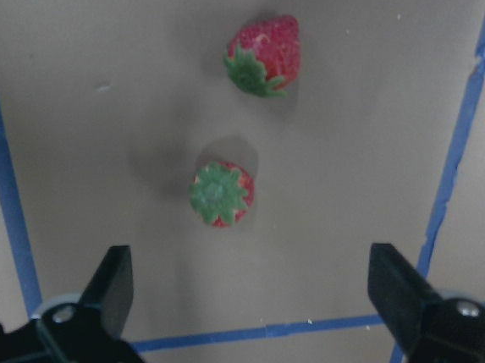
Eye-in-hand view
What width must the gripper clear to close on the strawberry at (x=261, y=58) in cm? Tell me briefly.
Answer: Edge to edge, the strawberry at (x=261, y=58) spans 3.1 cm.
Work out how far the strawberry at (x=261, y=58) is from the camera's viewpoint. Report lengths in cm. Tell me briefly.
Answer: Along the camera's viewing axis, the strawberry at (x=261, y=58) is 15.5 cm out.
